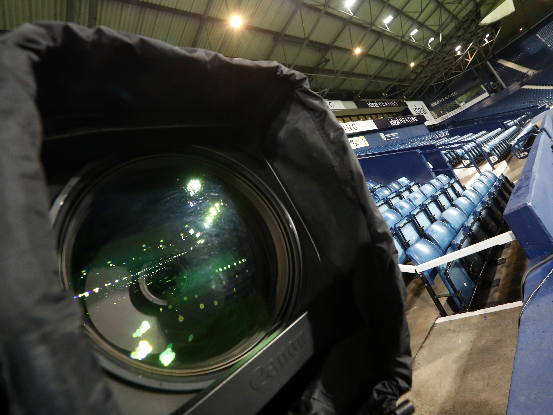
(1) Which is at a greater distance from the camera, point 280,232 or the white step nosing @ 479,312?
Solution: white step nosing @ 479,312
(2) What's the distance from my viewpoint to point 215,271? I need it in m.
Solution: 1.58
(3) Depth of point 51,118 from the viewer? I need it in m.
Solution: 1.38
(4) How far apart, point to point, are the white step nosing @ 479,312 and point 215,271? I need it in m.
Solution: 2.42
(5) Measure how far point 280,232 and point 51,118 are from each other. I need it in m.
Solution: 1.12
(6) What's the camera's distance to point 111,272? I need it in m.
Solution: 1.46
